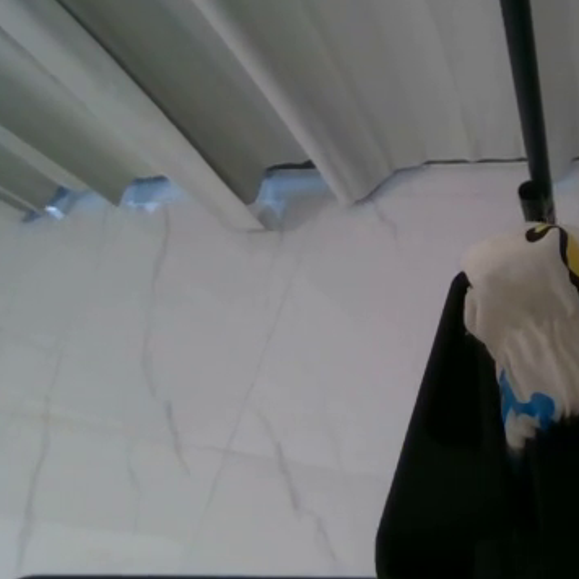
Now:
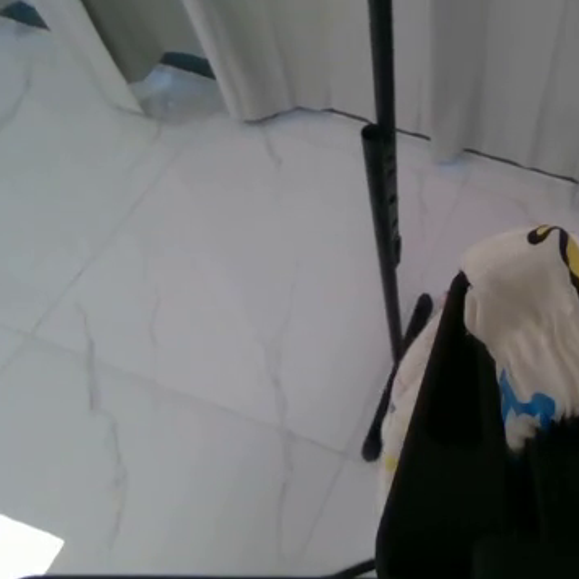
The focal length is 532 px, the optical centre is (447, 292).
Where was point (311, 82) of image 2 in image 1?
[404, 143]
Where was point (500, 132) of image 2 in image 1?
out of view
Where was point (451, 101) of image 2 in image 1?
[548, 117]
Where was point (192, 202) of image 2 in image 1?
[329, 290]
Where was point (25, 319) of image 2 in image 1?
[219, 437]
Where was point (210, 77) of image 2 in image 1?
[312, 173]
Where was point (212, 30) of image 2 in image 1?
[307, 128]
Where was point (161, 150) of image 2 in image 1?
[289, 249]
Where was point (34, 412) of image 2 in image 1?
[250, 523]
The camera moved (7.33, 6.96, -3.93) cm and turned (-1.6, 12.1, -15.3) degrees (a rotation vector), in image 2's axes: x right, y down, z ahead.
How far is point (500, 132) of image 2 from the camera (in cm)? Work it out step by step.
In image 1: out of view, so can't triangulate
Estimated depth ≈ 144.0 cm
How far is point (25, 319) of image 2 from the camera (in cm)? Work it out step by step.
In image 1: (219, 437)
Lens distortion: too large to triangulate
Estimated depth ≈ 121.7 cm
